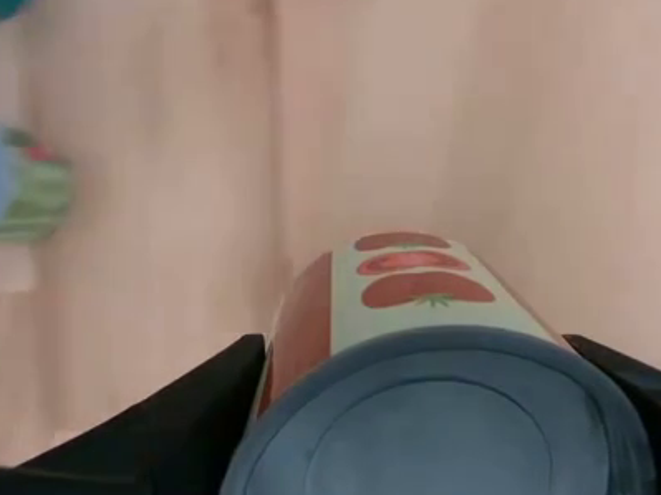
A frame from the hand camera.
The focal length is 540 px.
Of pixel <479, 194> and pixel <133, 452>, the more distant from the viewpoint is pixel <479, 194>.
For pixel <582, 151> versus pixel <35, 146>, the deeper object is pixel <35, 146>.
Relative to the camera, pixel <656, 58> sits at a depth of 6 in.
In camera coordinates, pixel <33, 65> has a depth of 12 in.
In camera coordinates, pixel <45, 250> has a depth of 12 in.
